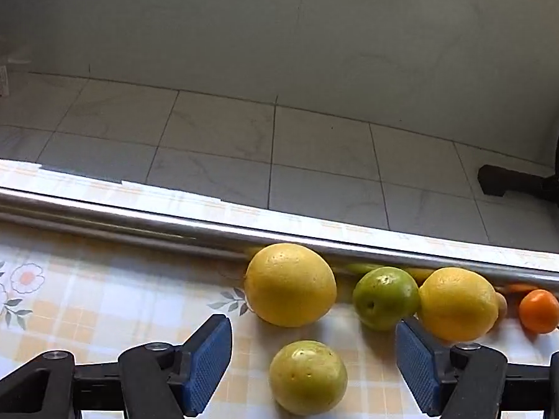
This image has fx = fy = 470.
> From this photo, how wide is the yellow-green round fruit at [307, 377]?
1.8 inches.
> Find the distance between the yellow-green round fruit at [307, 377] and the camera.
10.1 inches.
